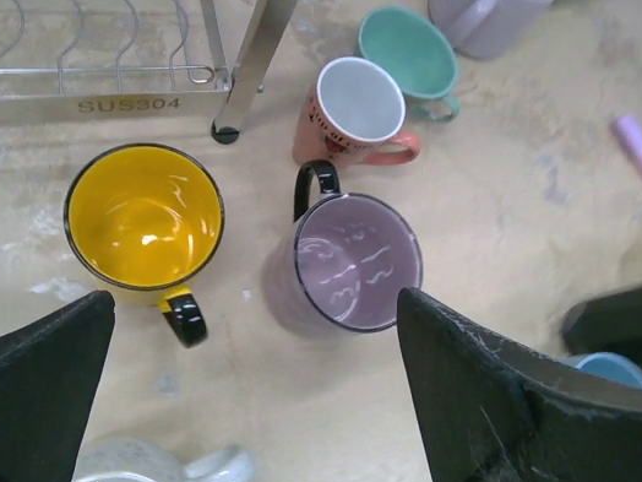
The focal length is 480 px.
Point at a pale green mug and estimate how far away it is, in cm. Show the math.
Location: (398, 39)
Endpoints: (373, 11), (459, 112)
Apparent size = sqrt((459 - 373)^2 + (112 - 11)^2) = 133 px
Actual size: about 11.5 cm
Depth = focal length * actual size / apparent size = 480 * 11.5 / 133 = 41.5 cm
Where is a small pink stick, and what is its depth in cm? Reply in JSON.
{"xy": [626, 128], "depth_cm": 53.1}
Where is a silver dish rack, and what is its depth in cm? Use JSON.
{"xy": [85, 17], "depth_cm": 39.3}
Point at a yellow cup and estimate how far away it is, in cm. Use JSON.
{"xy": [145, 215], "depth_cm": 32.0}
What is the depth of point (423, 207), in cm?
43.3
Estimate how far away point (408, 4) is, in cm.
51.2
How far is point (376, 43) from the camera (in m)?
0.434
